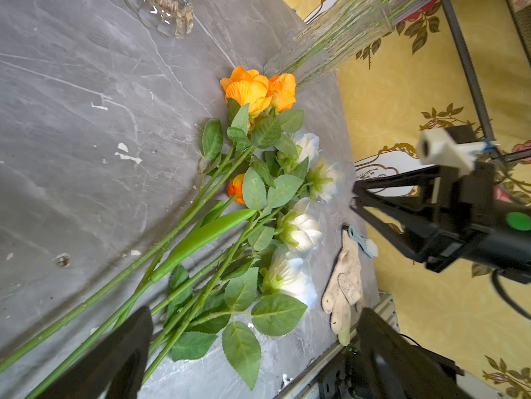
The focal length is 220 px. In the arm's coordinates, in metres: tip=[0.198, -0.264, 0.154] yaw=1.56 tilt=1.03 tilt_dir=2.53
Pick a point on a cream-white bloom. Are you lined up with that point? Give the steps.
Cream-white bloom: pixel (288, 275)
Spot straight below the gripper: (137, 294)
Offset right in the image ≈ 0.156 m
Offset up in the image ≈ 0.015 m
Image right, in the arm's axes = (cos(yaw), sin(yaw)) = (cos(1.56), sin(1.56)) = (0.011, 1.000)
Image up, in the arm's axes = (-sin(yaw), cos(yaw)) = (-1.000, 0.011)
Move = offset right * image right + offset up * image up = 0.156 * (0.011, 1.000) + 0.015 * (-1.000, 0.011) = (-0.013, 0.156) m
Target = tip + move = (0.198, -0.264) + (-0.013, 0.156) = (0.185, -0.108) m
Length of the move = sqrt((-0.013)^2 + 0.156^2) = 0.157 m
Lined up (within 0.02 m)? 0.157 >= 0.02, so no
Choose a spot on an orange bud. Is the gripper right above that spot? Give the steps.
Orange bud: pixel (235, 185)
Spot straight below the gripper: (137, 294)
Offset right in the image ≈ 0.092 m
Offset up in the image ≈ 0.115 m
Image right, in the arm's axes = (cos(yaw), sin(yaw)) = (cos(1.56), sin(1.56)) = (0.011, 1.000)
Image up, in the arm's axes = (-sin(yaw), cos(yaw)) = (-1.000, 0.011)
Move = offset right * image right + offset up * image up = 0.092 * (0.011, 1.000) + 0.115 * (-1.000, 0.011) = (-0.114, 0.093) m
Target = tip + move = (0.198, -0.264) + (-0.114, 0.093) = (0.084, -0.171) m
Length of the move = sqrt((-0.114)^2 + 0.093^2) = 0.147 m
Lined up (within 0.02 m)? 0.147 >= 0.02, so no
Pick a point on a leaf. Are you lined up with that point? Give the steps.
Leaf: pixel (242, 348)
Spot straight below the gripper: (137, 294)
Offset right in the image ≈ 0.087 m
Offset up in the image ≈ -0.046 m
Image right, in the arm's axes = (cos(yaw), sin(yaw)) = (cos(1.56), sin(1.56)) = (0.011, 1.000)
Image up, in the arm's axes = (-sin(yaw), cos(yaw)) = (-1.000, 0.011)
Move = offset right * image right + offset up * image up = 0.087 * (0.011, 1.000) + (-0.046) * (-1.000, 0.011) = (0.047, 0.086) m
Target = tip + move = (0.198, -0.264) + (0.047, 0.086) = (0.245, -0.178) m
Length of the move = sqrt(0.047^2 + 0.086^2) = 0.098 m
Lined up (within 0.02 m)? 0.098 >= 0.02, so no
